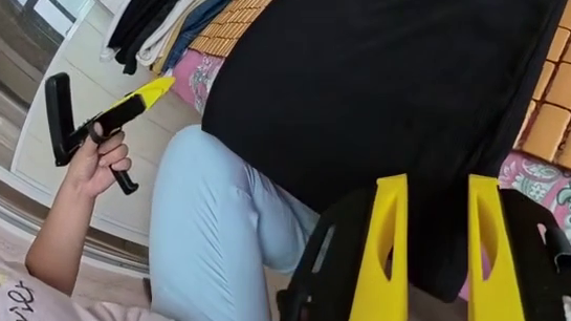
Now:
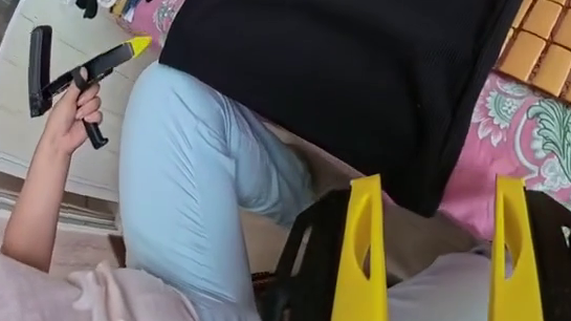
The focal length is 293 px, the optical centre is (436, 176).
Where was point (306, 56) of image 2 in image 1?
[325, 133]
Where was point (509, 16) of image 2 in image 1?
[530, 84]
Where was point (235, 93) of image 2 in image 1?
[259, 166]
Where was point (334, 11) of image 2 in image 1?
[353, 87]
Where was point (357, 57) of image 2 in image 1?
[375, 137]
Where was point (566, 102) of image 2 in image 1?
out of view
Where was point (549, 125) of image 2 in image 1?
out of view
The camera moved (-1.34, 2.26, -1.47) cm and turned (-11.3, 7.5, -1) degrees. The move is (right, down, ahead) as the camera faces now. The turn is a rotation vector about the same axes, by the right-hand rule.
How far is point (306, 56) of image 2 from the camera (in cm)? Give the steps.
Same point in image 1: (325, 133)
Lens distortion: too large to triangulate
Estimated depth ≈ 25.7 cm
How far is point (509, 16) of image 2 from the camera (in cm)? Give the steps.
Same point in image 1: (530, 84)
Lens distortion: too large to triangulate
Estimated depth ≈ 21.3 cm
